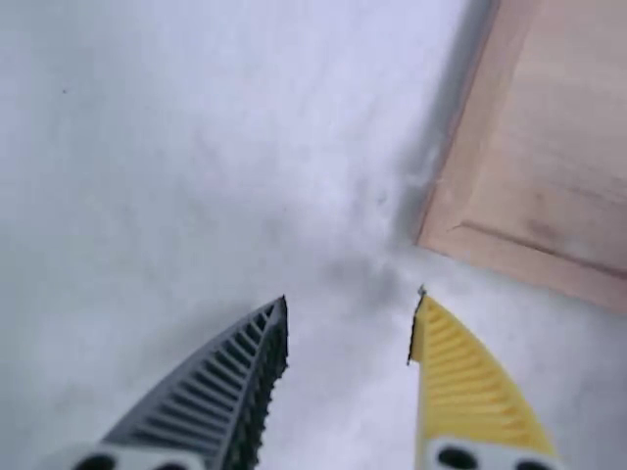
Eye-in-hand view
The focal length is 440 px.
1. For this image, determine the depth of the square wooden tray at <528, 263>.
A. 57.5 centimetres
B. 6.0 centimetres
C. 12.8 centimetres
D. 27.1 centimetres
C. 12.8 centimetres
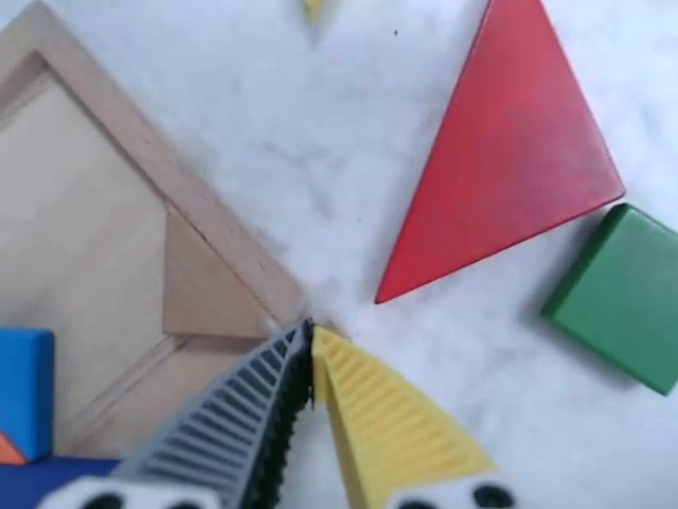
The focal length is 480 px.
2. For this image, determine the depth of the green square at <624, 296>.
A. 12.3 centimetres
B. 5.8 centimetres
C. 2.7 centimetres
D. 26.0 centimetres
A. 12.3 centimetres
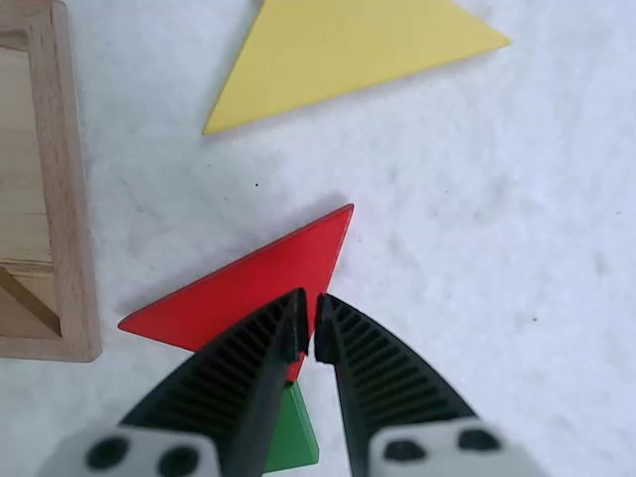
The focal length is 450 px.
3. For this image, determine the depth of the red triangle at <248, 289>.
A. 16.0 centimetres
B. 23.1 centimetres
A. 16.0 centimetres
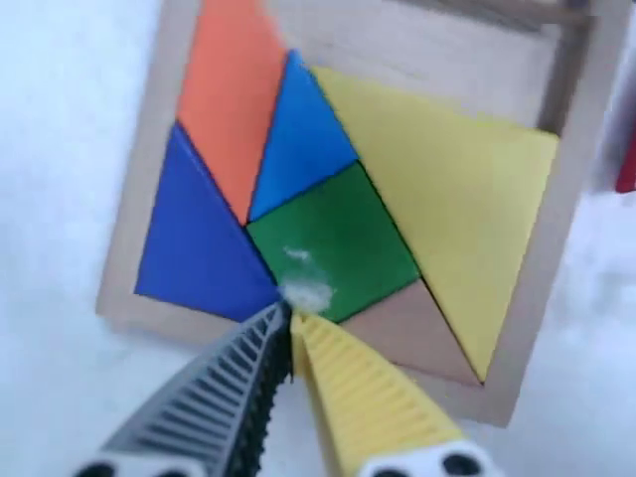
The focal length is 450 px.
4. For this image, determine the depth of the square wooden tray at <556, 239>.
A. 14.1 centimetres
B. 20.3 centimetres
A. 14.1 centimetres
